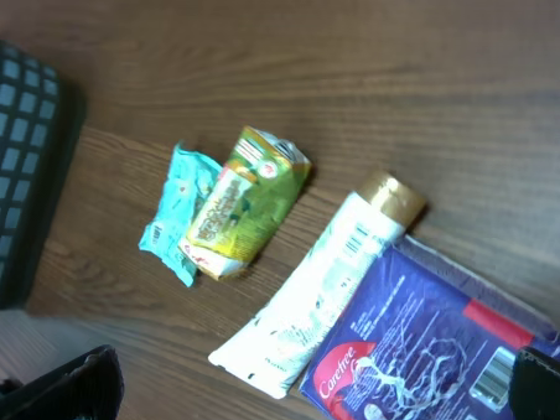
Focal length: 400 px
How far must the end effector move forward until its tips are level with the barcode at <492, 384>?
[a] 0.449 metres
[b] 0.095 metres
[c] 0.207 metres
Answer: [b] 0.095 metres
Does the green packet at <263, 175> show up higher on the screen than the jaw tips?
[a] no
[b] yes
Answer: [b] yes
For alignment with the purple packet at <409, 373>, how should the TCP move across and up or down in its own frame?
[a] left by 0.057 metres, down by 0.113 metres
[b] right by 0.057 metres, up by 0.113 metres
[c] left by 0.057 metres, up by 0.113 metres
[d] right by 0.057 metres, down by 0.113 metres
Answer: [d] right by 0.057 metres, down by 0.113 metres
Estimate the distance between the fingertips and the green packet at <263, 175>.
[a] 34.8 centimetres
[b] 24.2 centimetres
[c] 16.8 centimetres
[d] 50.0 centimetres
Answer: [b] 24.2 centimetres
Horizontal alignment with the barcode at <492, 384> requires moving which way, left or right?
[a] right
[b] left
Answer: [a] right
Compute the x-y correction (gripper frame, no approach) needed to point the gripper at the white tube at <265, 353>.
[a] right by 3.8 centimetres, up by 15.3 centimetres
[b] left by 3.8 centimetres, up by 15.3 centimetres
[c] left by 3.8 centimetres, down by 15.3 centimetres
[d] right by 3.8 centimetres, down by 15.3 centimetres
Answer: [c] left by 3.8 centimetres, down by 15.3 centimetres
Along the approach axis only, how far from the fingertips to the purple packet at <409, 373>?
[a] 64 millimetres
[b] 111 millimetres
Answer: [b] 111 millimetres
